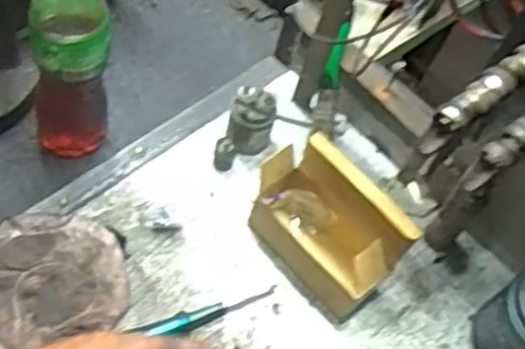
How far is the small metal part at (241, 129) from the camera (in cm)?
78.2
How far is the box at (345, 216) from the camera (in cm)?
71.6
